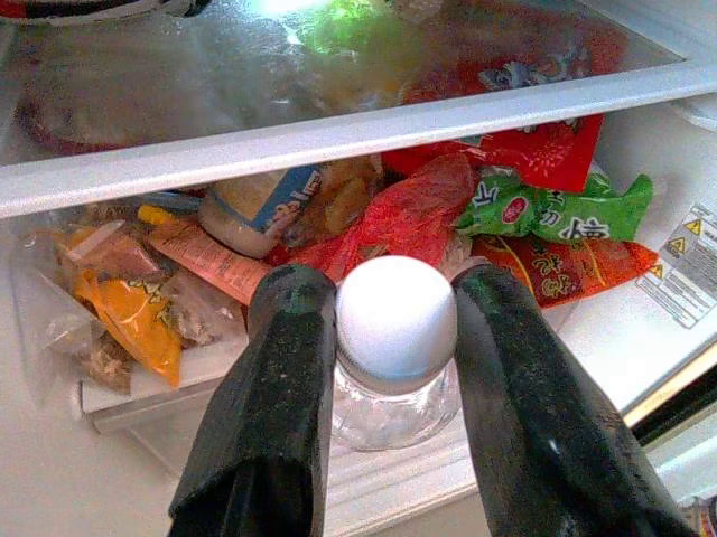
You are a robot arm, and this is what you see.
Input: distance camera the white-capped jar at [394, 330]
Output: 91 mm from the camera.
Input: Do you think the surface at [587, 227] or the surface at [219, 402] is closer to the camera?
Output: The surface at [219, 402] is nearer the lens.
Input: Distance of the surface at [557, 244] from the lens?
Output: I'd say 452 mm.
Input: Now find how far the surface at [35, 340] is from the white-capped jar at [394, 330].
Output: 319 mm
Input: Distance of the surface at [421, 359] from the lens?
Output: About 89 mm from the camera.
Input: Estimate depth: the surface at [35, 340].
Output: Depth: 311 mm.
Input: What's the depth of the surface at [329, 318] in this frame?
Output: Its depth is about 84 mm.
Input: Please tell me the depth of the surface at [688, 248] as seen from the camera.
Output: Roughly 440 mm.
